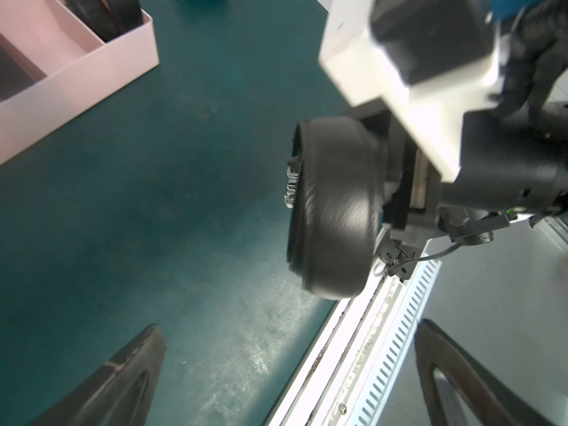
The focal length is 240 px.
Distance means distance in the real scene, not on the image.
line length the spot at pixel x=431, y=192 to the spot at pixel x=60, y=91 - 15.4 inches
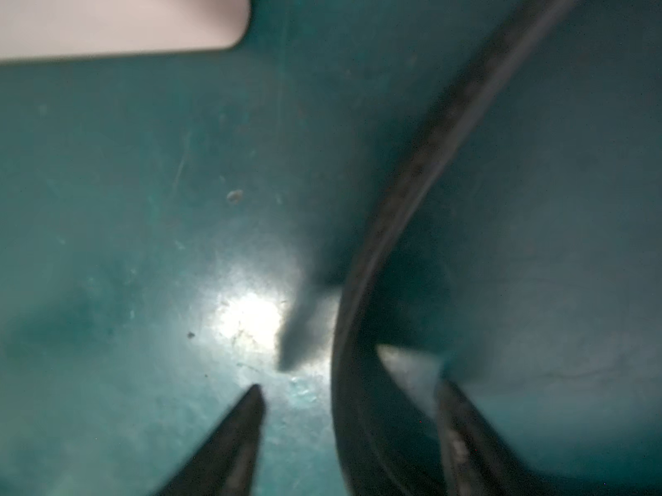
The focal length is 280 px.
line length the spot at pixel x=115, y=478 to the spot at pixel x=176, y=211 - 6.1 inches
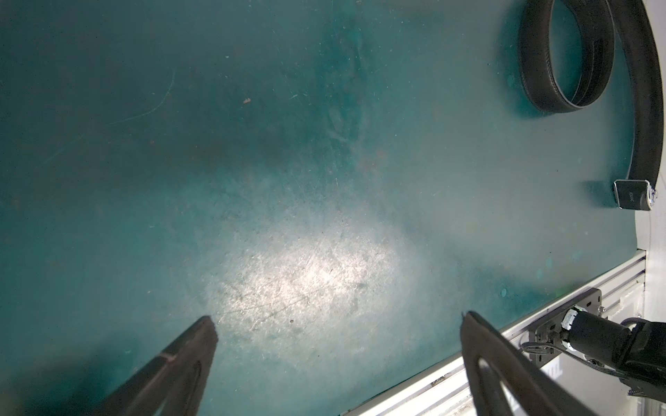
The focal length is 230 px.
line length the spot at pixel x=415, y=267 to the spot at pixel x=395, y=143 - 5.4 inches
